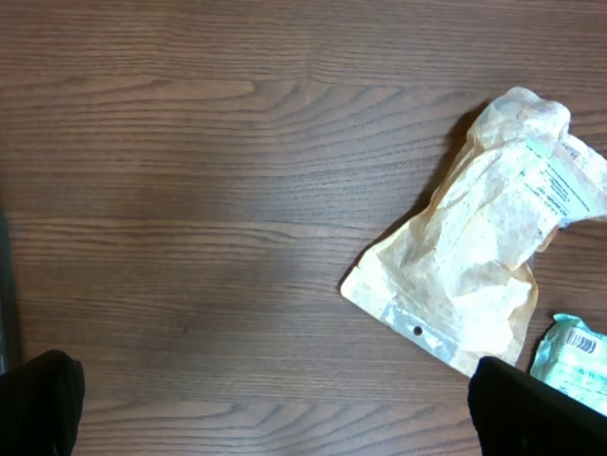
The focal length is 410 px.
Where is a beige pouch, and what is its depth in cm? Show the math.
Position in the image: (440, 280)
Endpoints: (405, 335), (586, 144)
Apparent size = √((586 - 405)² + (335 - 144)²) = 263 px
Real size ≈ 21.0 cm
Depth = focal length · real size / apparent size = 410 · 21.0 / 263 = 32.7 cm
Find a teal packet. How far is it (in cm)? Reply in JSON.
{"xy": [587, 365], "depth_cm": 34.8}
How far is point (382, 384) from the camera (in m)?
0.369
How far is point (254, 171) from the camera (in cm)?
36.3
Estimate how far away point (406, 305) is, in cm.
35.2
